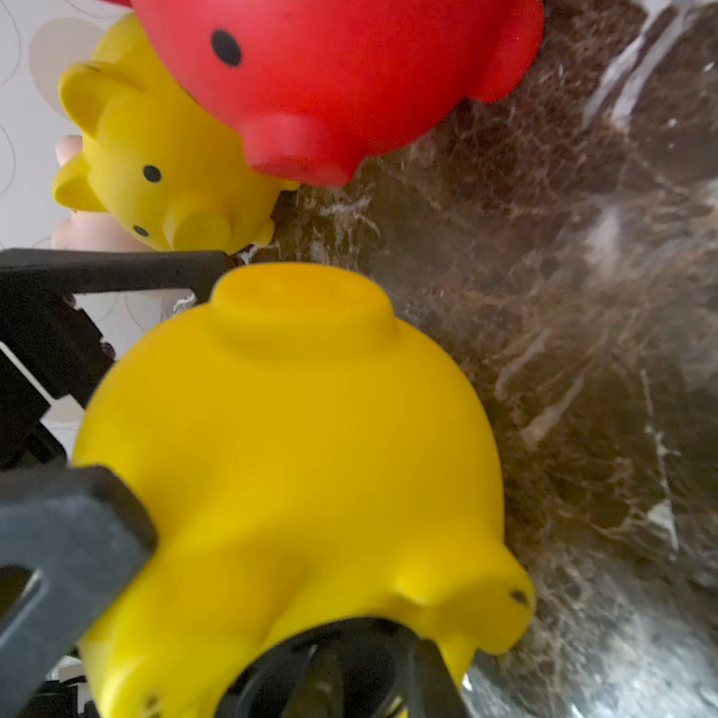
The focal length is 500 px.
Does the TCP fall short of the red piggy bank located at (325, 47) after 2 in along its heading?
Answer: Yes.
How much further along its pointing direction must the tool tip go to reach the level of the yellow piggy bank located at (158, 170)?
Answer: 6.8 in.
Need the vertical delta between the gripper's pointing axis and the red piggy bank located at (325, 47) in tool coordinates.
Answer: Up 4.0 in.
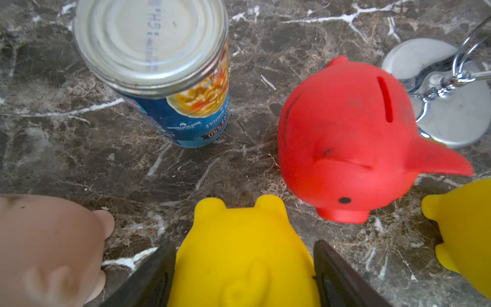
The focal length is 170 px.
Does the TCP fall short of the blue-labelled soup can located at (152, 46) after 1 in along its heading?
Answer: Yes.
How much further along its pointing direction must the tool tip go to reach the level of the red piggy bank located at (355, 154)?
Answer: 0.7 in.
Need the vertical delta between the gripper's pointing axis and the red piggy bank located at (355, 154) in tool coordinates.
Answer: Up 1.9 in.
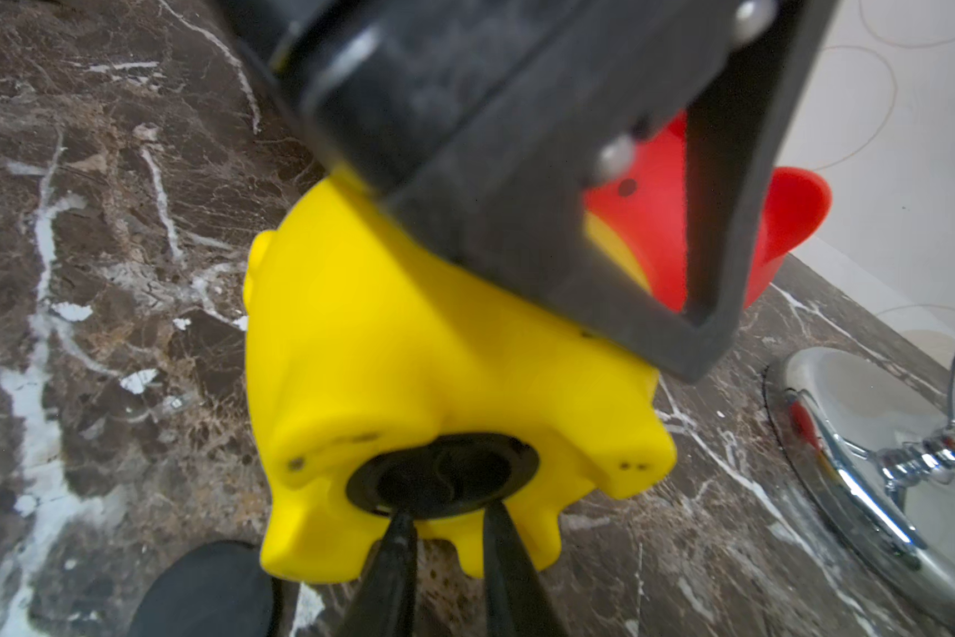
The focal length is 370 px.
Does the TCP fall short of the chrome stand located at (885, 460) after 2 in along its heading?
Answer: Yes.
